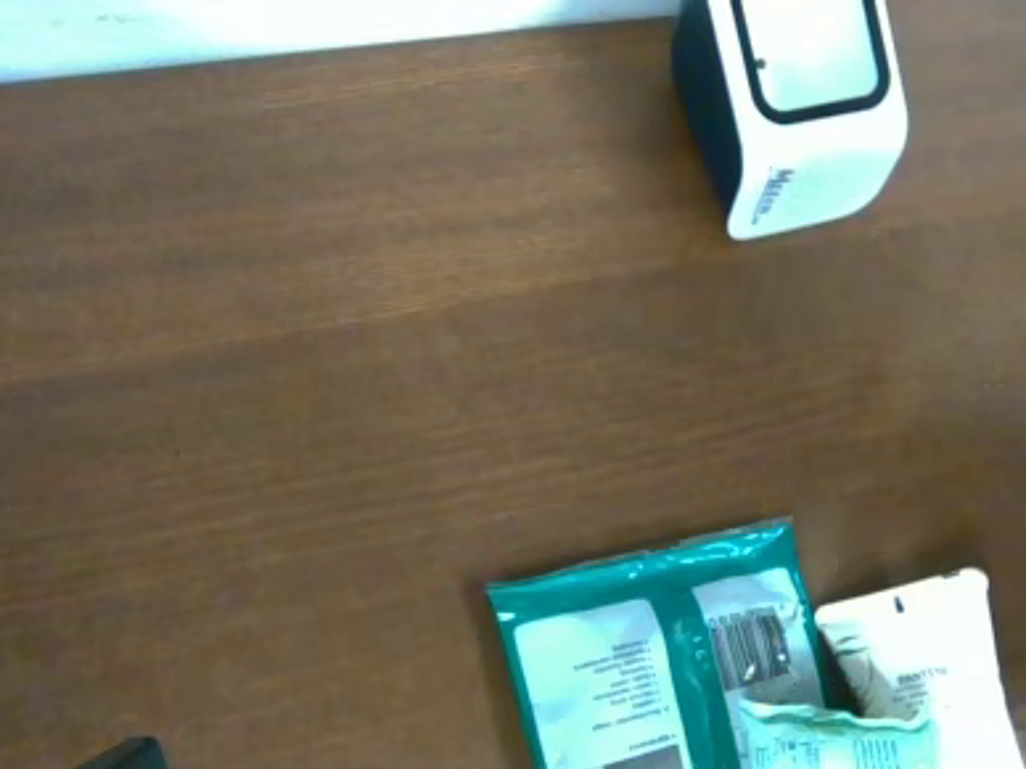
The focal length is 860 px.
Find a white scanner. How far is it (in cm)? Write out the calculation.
Position in the image: (789, 80)
Edge pixels: (690, 125), (900, 81)
Apparent size = sqrt((900 - 690)^2 + (125 - 81)^2) = 215 px
True size: about 10.2 cm
Distance from the camera = focal length * true size / apparent size = 860 * 10.2 / 215 = 40.8 cm
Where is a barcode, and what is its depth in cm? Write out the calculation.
Position in the image: (752, 656)
Edge pixels: (743, 614), (758, 681)
Apparent size = sqrt((758 - 743)^2 + (681 - 614)^2) = 69 px
True size: about 2.9 cm
Distance from the camera = focal length * true size / apparent size = 860 * 2.9 / 69 = 36.1 cm
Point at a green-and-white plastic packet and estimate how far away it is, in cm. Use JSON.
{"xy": [910, 638], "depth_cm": 37.5}
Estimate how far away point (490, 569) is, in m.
0.379
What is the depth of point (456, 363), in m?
0.400
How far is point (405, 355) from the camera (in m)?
0.397
